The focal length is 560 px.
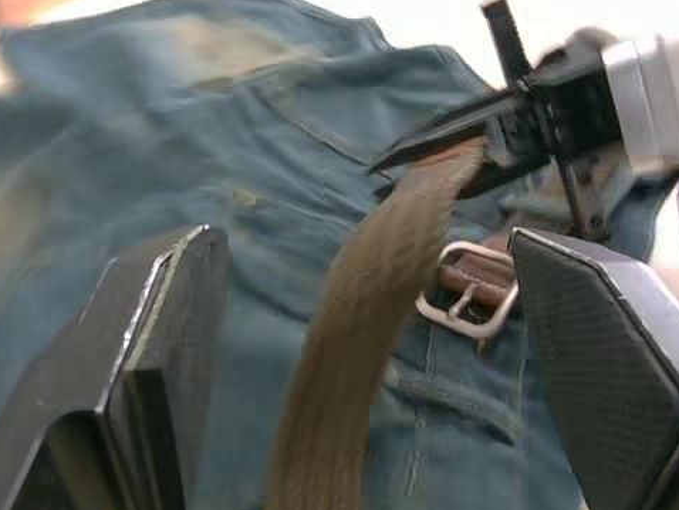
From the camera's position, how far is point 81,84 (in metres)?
0.410

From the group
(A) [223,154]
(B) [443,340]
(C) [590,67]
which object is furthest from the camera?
(A) [223,154]

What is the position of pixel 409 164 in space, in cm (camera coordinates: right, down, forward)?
(3.1, -4.1, 25.3)

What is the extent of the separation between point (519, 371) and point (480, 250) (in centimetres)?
5.8

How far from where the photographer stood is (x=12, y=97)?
0.393 metres

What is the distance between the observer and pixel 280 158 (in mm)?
362

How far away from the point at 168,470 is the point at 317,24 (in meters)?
0.507

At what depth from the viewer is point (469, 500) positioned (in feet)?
0.660

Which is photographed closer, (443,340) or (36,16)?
(443,340)

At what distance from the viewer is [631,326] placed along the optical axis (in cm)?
6.6

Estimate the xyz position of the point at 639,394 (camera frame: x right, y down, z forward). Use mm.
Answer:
(34, 16, 64)

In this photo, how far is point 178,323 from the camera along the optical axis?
0.219 ft

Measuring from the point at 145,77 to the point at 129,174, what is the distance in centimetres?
13.0

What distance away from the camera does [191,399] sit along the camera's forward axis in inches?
2.77

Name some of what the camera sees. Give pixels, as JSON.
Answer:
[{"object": "belt", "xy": [358, 372]}]

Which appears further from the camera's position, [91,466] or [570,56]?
[570,56]

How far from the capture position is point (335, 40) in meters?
0.491

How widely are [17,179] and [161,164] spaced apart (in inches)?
3.39
